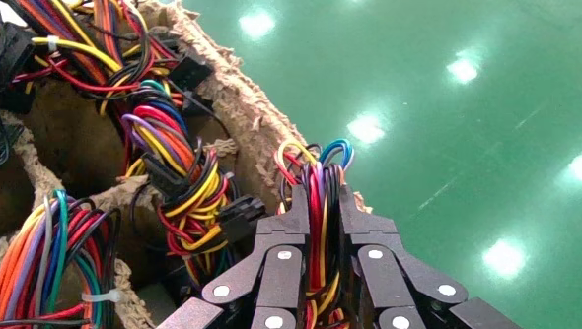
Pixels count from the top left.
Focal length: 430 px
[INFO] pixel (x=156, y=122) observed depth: 6.9 inches
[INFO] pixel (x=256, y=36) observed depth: 69.5 inches
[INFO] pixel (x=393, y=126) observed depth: 62.0 inches
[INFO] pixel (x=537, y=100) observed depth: 69.7 inches
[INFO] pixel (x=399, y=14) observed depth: 78.3 inches
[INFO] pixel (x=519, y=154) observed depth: 62.4 inches
